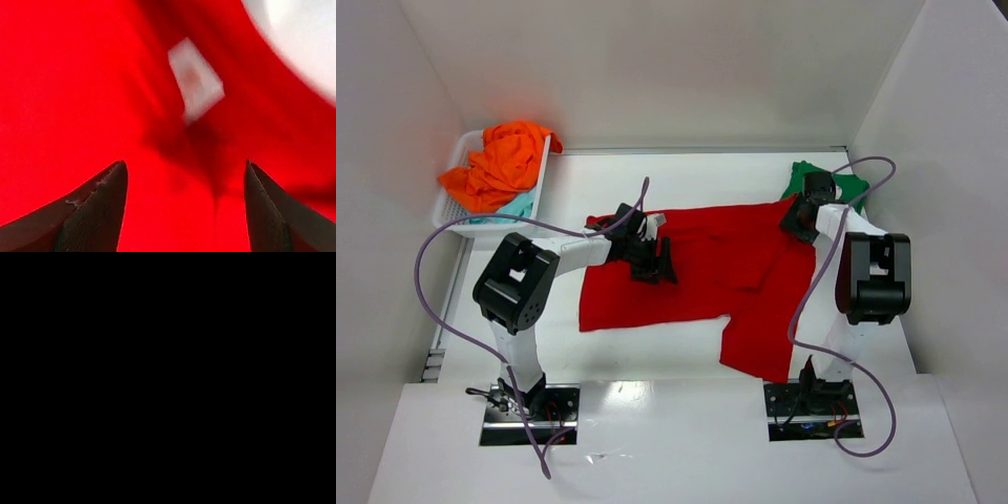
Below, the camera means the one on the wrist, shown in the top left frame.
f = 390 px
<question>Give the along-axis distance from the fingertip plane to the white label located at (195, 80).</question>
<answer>1.3 inches</answer>
